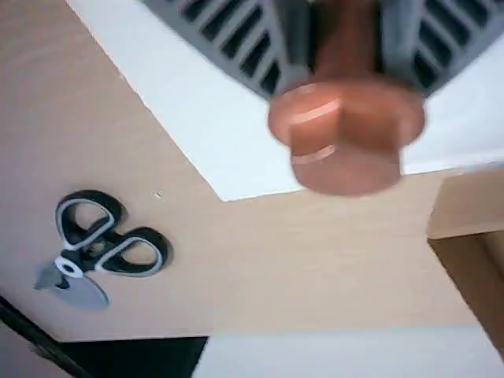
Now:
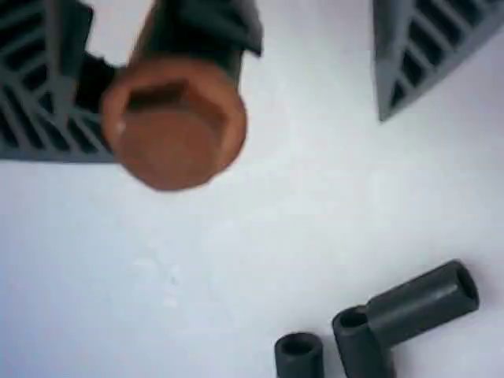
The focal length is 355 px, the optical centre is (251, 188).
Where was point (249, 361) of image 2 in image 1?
out of view
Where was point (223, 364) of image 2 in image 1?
out of view
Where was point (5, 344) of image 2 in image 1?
out of view
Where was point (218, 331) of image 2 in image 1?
out of view
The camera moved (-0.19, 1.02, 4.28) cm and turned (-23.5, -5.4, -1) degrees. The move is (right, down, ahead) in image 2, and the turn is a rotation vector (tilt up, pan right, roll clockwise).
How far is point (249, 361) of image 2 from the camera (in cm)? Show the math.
In image 1: out of view, so can't triangulate
Estimated depth: about 21.1 cm
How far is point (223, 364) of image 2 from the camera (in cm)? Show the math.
In image 1: out of view, so can't triangulate
Estimated depth: about 20.9 cm
